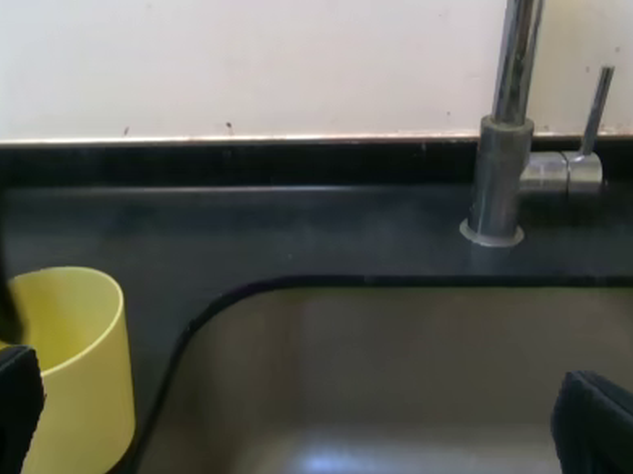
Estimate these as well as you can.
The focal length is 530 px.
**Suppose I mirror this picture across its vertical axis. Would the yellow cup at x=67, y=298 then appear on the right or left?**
right

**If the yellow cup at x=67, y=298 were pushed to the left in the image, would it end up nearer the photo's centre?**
no

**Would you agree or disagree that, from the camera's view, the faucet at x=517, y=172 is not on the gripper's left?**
agree

